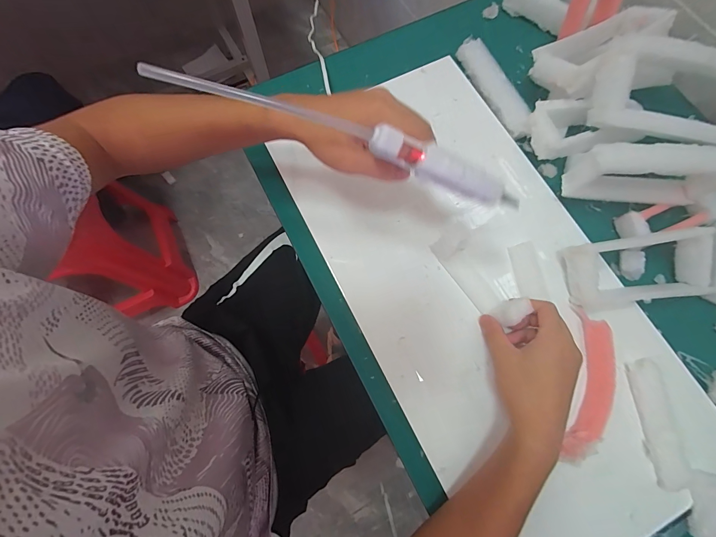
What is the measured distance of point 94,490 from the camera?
19.2 cm

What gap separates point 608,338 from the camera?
1.183ft

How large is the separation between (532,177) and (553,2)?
0.294 metres

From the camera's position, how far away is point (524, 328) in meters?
0.371

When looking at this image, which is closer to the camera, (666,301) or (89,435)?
(89,435)

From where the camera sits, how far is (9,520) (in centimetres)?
15.3

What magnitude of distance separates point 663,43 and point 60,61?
5.625 ft

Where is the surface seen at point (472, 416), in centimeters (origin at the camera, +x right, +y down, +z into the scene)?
(12.2, 15.9, 36.4)

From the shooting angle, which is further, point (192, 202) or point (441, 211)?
point (192, 202)

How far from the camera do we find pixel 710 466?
34.6cm

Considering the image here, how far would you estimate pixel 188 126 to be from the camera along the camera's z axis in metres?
0.324

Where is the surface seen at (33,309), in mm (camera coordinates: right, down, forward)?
(-226, 28, 236)

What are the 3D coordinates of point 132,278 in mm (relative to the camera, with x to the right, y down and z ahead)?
(-639, 27, 964)

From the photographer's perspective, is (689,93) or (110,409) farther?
(689,93)

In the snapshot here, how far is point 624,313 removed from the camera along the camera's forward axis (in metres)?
0.393

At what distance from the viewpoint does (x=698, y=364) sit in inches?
15.01

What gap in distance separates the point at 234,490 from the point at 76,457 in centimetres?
13.6

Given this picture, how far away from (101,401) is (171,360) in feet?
0.465

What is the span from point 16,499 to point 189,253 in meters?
1.153

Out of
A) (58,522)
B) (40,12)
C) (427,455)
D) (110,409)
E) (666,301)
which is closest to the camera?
(58,522)

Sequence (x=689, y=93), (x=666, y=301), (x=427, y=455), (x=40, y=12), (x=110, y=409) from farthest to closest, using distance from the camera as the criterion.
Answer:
(x=40, y=12) → (x=689, y=93) → (x=666, y=301) → (x=427, y=455) → (x=110, y=409)

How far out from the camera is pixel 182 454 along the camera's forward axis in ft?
0.952

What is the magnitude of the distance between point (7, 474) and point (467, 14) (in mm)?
707
